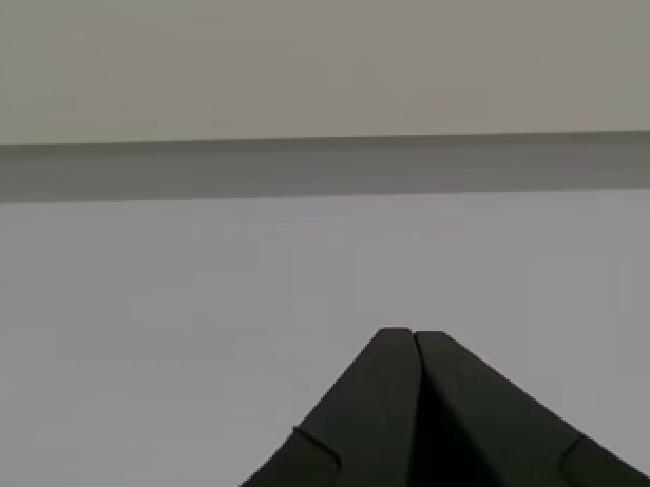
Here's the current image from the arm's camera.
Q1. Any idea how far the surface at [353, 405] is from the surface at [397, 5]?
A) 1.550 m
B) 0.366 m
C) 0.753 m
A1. B

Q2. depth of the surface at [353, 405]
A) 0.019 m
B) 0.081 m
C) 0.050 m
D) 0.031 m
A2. B

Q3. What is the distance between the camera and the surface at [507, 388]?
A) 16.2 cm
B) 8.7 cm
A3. B

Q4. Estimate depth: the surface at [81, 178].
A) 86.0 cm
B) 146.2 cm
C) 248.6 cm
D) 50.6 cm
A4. D

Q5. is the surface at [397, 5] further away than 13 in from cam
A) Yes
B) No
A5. A

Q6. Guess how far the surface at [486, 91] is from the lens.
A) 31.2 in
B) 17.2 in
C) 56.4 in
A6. B

